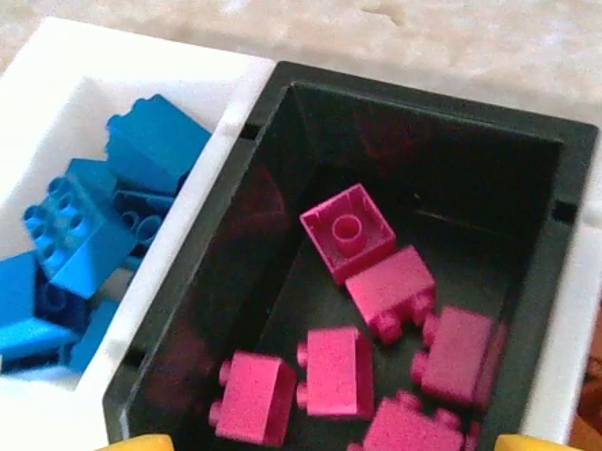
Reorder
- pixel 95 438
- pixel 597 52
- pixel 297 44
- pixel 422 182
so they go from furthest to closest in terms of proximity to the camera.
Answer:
pixel 297 44 > pixel 597 52 > pixel 422 182 > pixel 95 438

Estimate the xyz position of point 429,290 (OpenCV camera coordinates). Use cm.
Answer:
(5.1, 2.6, 20.8)

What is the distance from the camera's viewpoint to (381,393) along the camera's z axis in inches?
8.70

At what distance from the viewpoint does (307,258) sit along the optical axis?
0.26 meters

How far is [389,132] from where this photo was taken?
207mm

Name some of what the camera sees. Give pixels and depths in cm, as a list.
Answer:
- black tray (439, 126): 19.1 cm

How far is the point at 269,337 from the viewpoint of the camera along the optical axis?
0.794ft

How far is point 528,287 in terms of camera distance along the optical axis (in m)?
0.15

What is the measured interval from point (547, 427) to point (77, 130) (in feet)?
0.82

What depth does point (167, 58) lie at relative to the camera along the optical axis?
23.1 cm

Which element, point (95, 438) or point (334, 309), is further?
point (334, 309)

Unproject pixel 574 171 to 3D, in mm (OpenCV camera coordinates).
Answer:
(87, -17, 166)

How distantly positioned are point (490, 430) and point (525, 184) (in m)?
0.10

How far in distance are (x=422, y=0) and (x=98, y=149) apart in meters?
0.20

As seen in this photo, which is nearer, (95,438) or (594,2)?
(95,438)

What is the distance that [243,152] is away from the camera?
197 mm

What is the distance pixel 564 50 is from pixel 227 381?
24.0cm

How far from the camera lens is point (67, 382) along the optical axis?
0.25m
